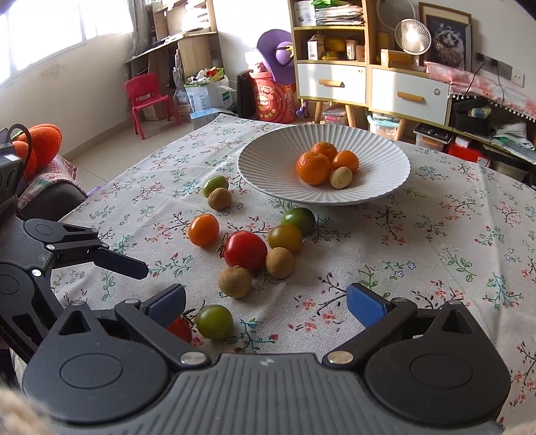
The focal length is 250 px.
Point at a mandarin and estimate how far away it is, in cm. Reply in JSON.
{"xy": [313, 166], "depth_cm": 27.5}
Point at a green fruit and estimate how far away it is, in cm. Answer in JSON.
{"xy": [302, 218], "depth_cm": 23.1}
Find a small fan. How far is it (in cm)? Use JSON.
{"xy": [419, 41], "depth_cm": 71.9}
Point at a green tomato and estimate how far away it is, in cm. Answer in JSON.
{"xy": [214, 319], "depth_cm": 16.2}
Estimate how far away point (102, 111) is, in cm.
182.0
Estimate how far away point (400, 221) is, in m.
0.236
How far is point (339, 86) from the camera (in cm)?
100.5
